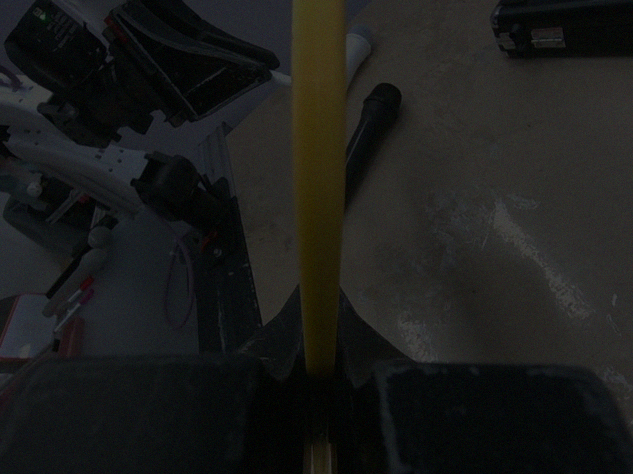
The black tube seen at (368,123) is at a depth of 50.4 cm.
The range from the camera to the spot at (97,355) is 71.4 cm.
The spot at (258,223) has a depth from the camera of 60.9 cm.
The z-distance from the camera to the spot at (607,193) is 32.6 cm.
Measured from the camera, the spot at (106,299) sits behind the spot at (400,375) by 76.8 cm.
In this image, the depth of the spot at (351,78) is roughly 63.0 cm.
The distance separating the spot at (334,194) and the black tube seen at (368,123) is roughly 46.9 cm.
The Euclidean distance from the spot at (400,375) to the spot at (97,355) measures 82.7 cm.
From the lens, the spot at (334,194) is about 6.2 cm away.
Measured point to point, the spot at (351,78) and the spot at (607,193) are 42.6 cm apart.
